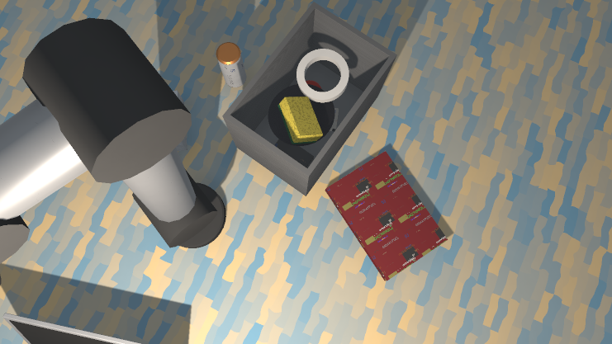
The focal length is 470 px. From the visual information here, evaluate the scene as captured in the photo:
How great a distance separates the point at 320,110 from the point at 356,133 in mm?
149

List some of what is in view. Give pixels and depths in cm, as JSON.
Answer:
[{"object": "can", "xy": [231, 64], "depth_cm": 100.4}, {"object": "book", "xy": [386, 215], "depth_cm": 104.2}, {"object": "box", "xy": [296, 153], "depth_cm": 102.1}]

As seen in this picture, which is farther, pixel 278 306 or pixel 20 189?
pixel 278 306

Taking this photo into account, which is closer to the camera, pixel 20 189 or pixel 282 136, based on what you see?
pixel 20 189

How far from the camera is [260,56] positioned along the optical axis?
1147 mm

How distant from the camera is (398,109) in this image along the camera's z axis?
1.125m

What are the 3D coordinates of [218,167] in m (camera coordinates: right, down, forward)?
(-0.203, -0.010, 1.083)

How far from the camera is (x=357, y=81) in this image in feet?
3.616

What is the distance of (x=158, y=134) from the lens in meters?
0.450

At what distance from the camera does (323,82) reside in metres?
1.132

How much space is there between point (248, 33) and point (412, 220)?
60.3 cm

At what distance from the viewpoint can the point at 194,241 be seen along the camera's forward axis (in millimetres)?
1011

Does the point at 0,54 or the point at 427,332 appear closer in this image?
the point at 427,332

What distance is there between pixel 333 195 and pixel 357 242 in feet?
0.389

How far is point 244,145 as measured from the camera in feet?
3.311

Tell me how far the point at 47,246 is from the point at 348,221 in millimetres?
669

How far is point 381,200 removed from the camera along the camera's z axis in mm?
1049

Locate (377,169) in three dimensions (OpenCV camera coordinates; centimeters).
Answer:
(16.3, -0.6, 106.4)
